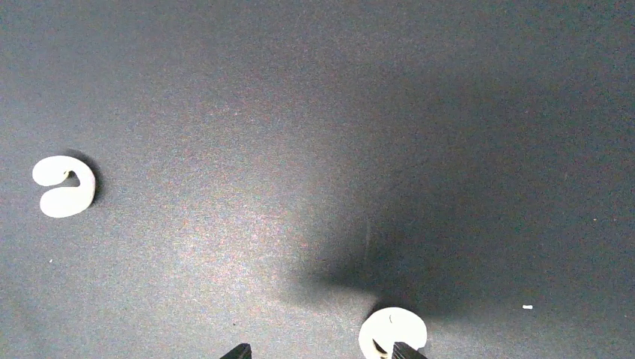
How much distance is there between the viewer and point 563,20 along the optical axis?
0.096 metres

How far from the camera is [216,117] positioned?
0.128 m

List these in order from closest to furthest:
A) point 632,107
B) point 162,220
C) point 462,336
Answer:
1. point 632,107
2. point 462,336
3. point 162,220

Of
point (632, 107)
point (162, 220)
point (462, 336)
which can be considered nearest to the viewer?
point (632, 107)

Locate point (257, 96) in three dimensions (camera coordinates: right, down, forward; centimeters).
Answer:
(-2.1, -3.2, 12.2)

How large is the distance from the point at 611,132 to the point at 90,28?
0.642ft

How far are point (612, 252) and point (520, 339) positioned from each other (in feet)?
0.134

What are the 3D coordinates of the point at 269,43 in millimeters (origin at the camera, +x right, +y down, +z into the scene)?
(-16, -50, 119)

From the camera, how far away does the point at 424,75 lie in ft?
0.353

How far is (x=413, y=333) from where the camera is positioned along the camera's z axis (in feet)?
0.390

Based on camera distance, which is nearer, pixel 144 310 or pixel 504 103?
pixel 504 103

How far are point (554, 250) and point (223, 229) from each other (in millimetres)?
119

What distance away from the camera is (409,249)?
0.116 m

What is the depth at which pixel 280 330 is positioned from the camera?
5.25 inches

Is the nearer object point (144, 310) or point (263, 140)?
point (263, 140)

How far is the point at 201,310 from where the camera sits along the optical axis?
14.2 cm

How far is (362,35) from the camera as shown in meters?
0.111

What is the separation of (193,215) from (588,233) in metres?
0.142

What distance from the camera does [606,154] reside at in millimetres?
98

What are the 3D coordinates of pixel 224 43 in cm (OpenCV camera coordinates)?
(-3.4, -5.2, 12.3)

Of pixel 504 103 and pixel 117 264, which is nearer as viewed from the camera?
pixel 504 103

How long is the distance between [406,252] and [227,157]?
3.05 inches

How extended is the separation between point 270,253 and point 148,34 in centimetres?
10.1
